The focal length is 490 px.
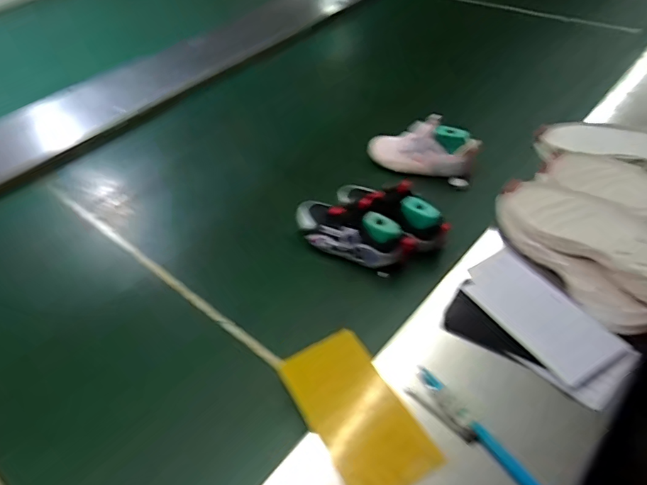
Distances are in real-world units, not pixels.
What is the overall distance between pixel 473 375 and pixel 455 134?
0.419 metres

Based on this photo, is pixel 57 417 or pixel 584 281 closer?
pixel 584 281

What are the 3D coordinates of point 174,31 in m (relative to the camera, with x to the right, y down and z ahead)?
(-0.601, -0.853, 1.965)

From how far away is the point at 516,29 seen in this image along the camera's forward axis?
3.867 ft

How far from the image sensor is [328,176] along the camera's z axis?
1.609 metres

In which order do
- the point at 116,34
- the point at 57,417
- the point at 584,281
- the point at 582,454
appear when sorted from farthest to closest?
the point at 116,34
the point at 57,417
the point at 584,281
the point at 582,454

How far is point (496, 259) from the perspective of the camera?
666 millimetres

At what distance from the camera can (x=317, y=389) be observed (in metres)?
0.552

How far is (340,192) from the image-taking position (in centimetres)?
80.9

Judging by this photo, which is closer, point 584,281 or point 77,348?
point 584,281

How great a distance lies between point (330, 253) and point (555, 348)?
0.328 m

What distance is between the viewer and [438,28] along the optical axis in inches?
53.60

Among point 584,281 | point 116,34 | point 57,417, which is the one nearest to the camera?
point 584,281

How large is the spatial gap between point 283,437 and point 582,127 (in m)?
0.695

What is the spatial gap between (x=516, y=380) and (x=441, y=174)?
39.7 centimetres

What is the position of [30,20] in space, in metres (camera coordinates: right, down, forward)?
(-1.119, -0.845, 1.847)

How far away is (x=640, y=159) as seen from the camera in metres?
0.732

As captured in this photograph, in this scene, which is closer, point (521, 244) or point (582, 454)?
point (582, 454)

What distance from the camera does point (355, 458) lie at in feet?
1.649

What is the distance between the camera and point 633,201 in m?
0.664

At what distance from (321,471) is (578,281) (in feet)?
1.270

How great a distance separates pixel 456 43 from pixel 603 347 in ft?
3.373

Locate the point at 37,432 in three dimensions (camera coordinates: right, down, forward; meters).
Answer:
(-0.392, 0.261, 0.664)
